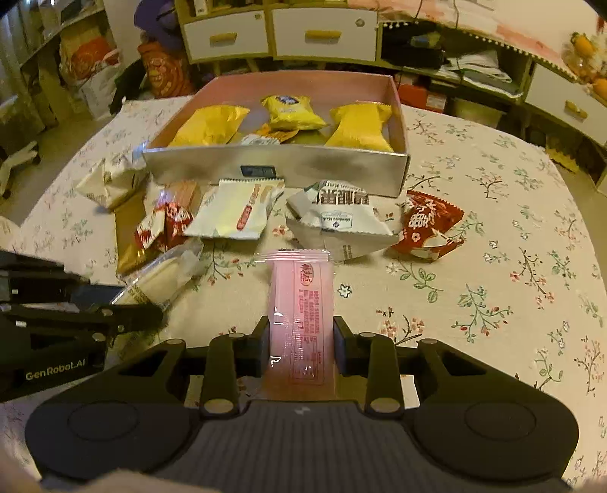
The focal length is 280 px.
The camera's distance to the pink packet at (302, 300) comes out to 138 millimetres.
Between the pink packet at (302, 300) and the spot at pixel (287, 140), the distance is 211 millimetres.
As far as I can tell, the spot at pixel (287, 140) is 287 millimetres from the camera.
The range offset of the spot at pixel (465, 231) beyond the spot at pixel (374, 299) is 28 millimetres.
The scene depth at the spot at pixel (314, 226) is 174 millimetres.
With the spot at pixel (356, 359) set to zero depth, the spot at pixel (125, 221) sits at 146 millimetres.
